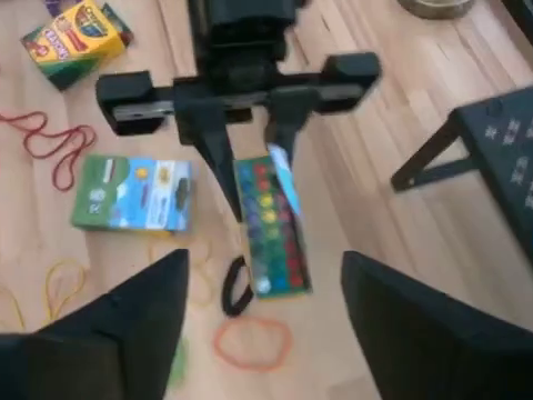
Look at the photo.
Q1. Suppose you drive the end effector forward by 0.05 metres. Would you still come up short of the held box located at <272, 227>? Yes or no?
A1. Yes.

Q2. Lateral shift needed to align the end effector with the held box located at <272, 227> (meters)? A rough figure will do.
A2. 0.01 right

